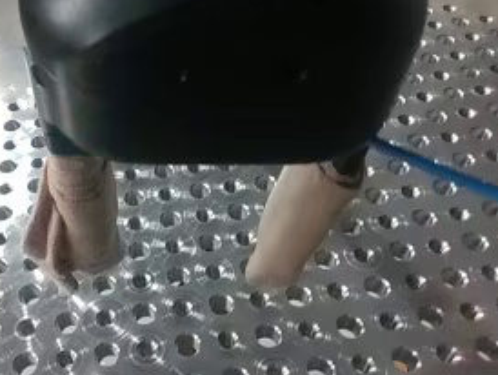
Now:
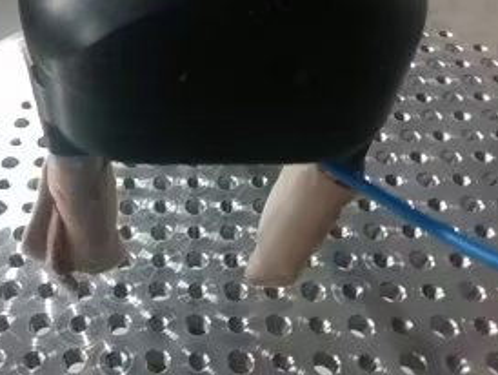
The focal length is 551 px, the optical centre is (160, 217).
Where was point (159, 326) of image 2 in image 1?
[183, 311]
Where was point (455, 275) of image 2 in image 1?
[458, 229]
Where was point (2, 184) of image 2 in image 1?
[3, 189]
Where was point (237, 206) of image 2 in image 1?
[240, 186]
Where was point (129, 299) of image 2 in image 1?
[151, 287]
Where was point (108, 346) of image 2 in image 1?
[135, 337]
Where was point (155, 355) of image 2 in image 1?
[185, 339]
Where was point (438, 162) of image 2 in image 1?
[427, 122]
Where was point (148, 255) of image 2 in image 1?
[160, 243]
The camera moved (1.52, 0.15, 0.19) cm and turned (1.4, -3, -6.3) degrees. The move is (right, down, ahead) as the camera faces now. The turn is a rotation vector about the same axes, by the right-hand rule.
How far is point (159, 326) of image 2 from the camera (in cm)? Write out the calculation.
Match in image 1: (183, 311)
Lens distortion: small
Without the rotation = (183, 311) rotated by (-1.4, 3, 6.3) degrees = (201, 329)
Shift in x = 201 - 159 = 42 px
Pixels from centre = 201 - 160 = 41 px
Depth = (focal length · move right - pixels from centre · move ahead) / shift = (551 · 1.52 - 41 · 0.19) / 42 = (837.52 - 7.79) / 42 = 829.73 / 42 = 19.8 cm
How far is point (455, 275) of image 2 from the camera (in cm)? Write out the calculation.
Match in image 1: (458, 229)
Lens distortion: small
Without the rotation = (458, 229) rotated by (-1.4, 3, 6.3) degrees = (493, 278)
Shift in x = 493 - 455 = 38 px
Pixels from centre = 493 - 160 = 333 px
Depth = (focal length · move right - pixels from centre · move ahead) / shift = (551 · 1.52 - 333 · 0.19) / 38 = (837.52 - 63.27) / 38 = 774.25 / 38 = 20.4 cm
